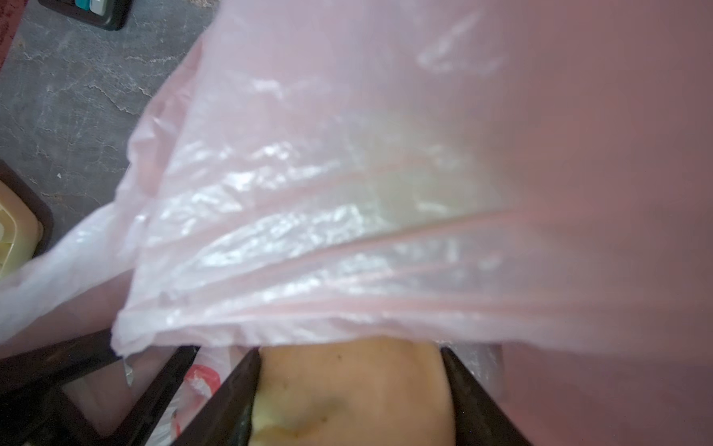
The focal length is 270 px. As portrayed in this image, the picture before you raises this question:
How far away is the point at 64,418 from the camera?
0.315 ft

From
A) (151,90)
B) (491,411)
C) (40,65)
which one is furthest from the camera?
(40,65)

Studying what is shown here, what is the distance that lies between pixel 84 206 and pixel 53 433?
0.21 m

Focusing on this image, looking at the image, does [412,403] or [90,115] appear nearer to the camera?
[412,403]

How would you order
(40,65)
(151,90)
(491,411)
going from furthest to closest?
(40,65) > (151,90) > (491,411)

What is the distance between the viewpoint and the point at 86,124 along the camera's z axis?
23.2cm

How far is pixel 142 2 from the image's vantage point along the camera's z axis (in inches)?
8.78

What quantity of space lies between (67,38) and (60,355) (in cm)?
31.6

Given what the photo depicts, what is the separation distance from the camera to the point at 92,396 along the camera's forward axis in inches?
4.17

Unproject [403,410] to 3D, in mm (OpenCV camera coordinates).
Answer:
(11, 44, 70)

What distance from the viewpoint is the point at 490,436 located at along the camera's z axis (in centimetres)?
6.4

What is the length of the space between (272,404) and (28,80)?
412 mm

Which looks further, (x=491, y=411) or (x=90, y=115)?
(x=90, y=115)

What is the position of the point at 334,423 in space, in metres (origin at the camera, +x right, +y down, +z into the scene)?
(-0.006, 0.046, 0.067)

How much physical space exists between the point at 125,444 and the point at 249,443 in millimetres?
85

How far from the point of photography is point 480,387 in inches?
3.06

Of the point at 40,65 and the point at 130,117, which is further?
the point at 40,65

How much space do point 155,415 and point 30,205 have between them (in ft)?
0.90

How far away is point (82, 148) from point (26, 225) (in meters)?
0.08

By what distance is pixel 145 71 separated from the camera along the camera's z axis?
8.57 inches

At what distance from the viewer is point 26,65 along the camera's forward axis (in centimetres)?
26.0

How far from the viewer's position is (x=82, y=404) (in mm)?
103

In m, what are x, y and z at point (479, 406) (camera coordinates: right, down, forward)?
(0.031, 0.043, 0.071)
